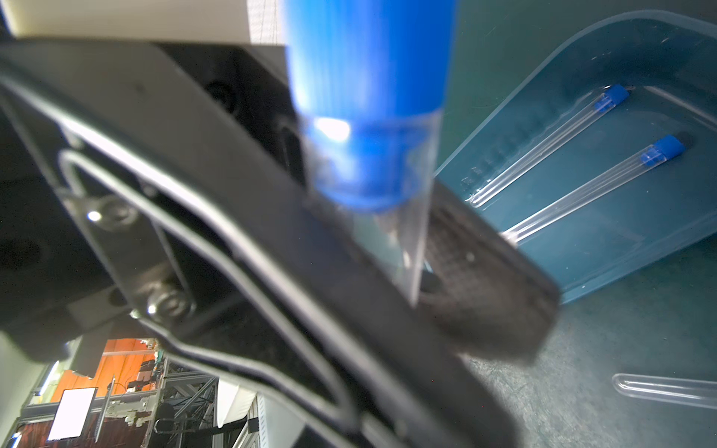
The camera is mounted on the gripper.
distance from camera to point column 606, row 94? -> Seen from the camera, point column 606, row 94 lies at a depth of 9.0 inches.
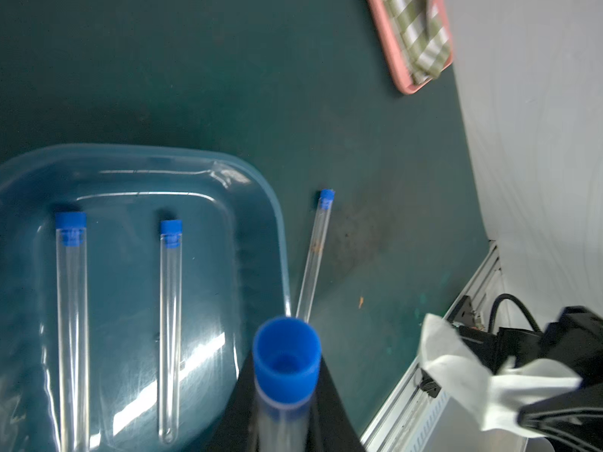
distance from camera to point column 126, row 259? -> Seen from the camera, point column 126, row 259 lies at a depth of 6.9 inches.
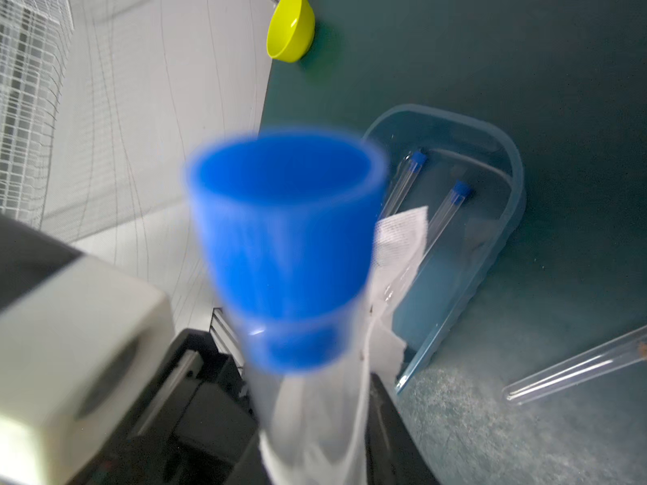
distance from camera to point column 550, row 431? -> Seen from the camera, point column 550, row 431 lies at a depth of 7.9 inches.
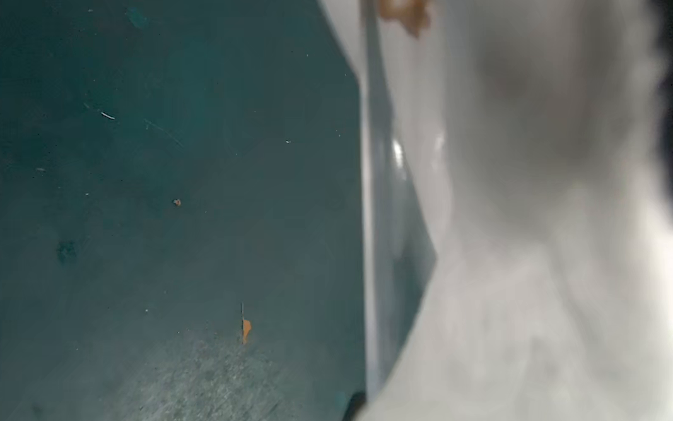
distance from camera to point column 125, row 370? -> Seen from the camera, point column 125, row 370 lies at a depth of 9.4 inches.
